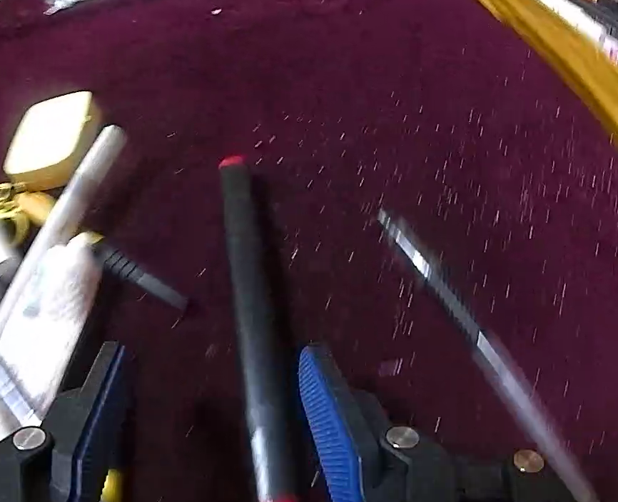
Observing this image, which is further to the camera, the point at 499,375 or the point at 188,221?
the point at 188,221

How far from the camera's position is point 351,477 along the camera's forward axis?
0.247 feet

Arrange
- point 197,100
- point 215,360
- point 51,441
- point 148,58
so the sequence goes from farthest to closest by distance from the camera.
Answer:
point 148,58, point 197,100, point 215,360, point 51,441

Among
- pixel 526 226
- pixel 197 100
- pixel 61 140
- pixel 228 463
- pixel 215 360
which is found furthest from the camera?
pixel 197 100

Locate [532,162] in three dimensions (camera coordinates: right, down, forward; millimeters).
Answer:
(116, -42, 200)

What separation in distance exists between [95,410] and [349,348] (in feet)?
0.30

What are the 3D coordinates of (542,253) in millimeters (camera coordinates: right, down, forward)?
(101, 2, 170)

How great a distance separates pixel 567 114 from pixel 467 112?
0.228ft

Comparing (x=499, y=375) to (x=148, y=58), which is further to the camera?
(x=148, y=58)

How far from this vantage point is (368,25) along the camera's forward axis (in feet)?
0.93

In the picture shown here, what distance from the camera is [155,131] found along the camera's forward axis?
0.23 m

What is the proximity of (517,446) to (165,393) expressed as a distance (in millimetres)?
123

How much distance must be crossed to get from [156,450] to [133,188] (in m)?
0.13

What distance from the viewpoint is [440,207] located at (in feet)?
0.61

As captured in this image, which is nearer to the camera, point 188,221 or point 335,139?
point 188,221

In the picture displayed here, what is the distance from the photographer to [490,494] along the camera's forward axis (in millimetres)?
71

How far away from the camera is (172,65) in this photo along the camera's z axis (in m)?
0.27

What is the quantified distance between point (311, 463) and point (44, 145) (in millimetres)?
203

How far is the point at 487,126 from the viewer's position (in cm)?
21.6

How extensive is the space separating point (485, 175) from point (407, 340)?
9.4 cm

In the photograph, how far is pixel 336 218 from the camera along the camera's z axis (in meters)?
0.18

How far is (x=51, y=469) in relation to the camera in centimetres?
6.5

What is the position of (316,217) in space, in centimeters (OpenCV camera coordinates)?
(0.3, -1.4, 18.5)
